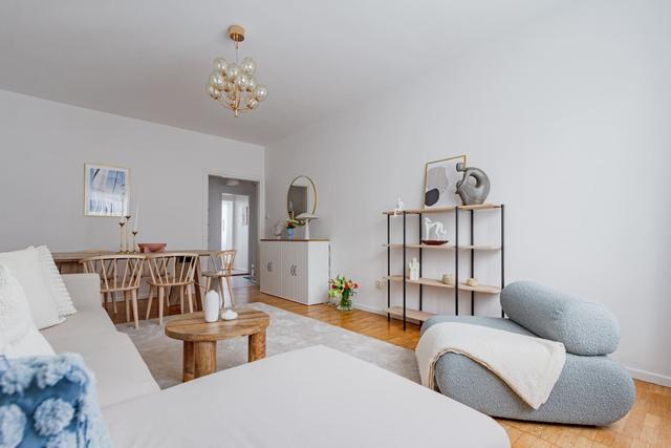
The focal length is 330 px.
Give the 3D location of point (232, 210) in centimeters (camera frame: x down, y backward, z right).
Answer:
(-40, -956, -303)

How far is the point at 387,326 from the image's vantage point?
3.40 metres

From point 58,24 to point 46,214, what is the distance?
2.57m

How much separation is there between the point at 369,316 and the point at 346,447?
3.14m

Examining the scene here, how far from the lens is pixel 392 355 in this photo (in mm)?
2568

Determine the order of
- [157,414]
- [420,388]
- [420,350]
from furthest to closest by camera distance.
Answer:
[420,350], [420,388], [157,414]

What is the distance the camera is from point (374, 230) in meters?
4.09

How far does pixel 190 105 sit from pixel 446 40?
10.7 ft

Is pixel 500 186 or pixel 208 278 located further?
pixel 208 278

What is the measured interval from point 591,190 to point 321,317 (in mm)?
2802

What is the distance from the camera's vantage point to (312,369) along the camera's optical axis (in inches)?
48.3

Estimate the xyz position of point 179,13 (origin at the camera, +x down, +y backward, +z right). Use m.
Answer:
(-1.66, -2.57, -1.23)

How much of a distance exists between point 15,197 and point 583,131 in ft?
19.8

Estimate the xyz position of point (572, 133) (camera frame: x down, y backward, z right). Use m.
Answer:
(-0.69, -2.51, 1.83)

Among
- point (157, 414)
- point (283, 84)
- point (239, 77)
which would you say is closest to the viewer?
point (157, 414)

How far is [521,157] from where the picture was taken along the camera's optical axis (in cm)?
280

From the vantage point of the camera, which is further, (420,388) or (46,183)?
(46,183)

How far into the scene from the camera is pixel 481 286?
2918 millimetres

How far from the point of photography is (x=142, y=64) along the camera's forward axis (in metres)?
3.33

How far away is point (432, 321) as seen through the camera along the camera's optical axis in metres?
2.35

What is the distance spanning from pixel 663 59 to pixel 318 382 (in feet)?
9.69

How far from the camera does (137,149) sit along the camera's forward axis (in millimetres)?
4887
